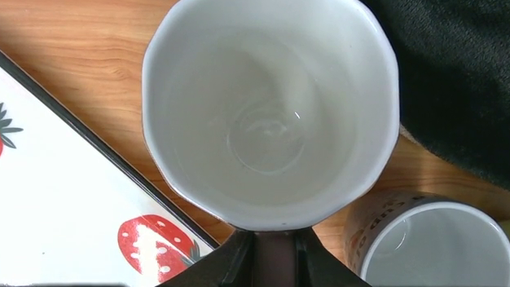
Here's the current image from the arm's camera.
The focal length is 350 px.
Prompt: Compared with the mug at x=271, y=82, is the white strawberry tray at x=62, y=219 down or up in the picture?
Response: Down.

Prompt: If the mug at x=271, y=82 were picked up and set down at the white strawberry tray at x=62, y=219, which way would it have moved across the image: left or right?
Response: Left.

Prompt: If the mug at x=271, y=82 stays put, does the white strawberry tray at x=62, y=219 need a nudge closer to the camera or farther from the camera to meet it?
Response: Closer.

